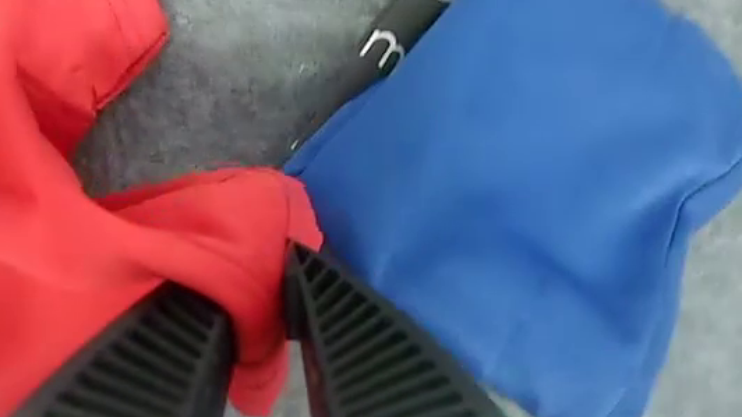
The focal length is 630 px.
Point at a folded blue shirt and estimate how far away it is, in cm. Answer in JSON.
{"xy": [529, 198], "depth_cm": 23.4}
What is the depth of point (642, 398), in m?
0.214
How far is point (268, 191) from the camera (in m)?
0.142
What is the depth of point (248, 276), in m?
0.121
